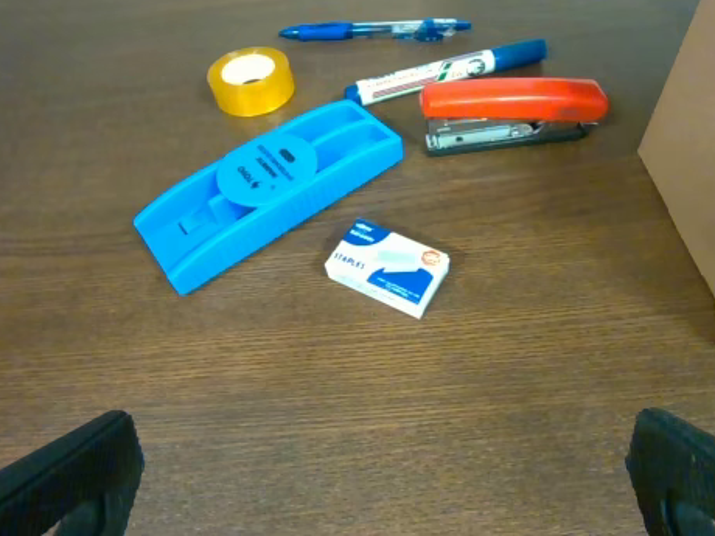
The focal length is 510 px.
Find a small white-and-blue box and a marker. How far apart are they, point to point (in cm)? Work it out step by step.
Small white-and-blue box: pixel (381, 263), depth ≈ 23.5 cm
Marker: pixel (481, 62), depth ≈ 32.9 cm
Offset across the image ≈ 14.4 cm
Depth offset = 32.9 − 23.5 = 9.4 cm
Distance = √(offset across the image² + depth offset²) = √(14.4² + 9.4²) = 17.2 cm
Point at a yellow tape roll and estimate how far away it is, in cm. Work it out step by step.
Position in the image: (251, 76)
Edge pixels: (213, 92), (289, 71)
Apparent span = √((289 − 213)² + (92 − 71)²) = 79 px
Actual span ≈ 5.2 cm
Depth = focal length × actual span ÷ apparent span = 510 × 5.2 ÷ 79 = 33.6 cm
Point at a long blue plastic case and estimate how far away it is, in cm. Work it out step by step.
Position in the image: (223, 215)
Edge pixels: (154, 257), (375, 118)
Apparent span = √((375 − 154)² + (257 − 118)²) = 261 px
Actual span ≈ 14.1 cm
Depth = focal length × actual span ÷ apparent span = 510 × 14.1 ÷ 261 = 27.6 cm
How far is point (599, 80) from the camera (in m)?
0.329
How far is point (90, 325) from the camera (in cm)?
24.7
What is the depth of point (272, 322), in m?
0.240
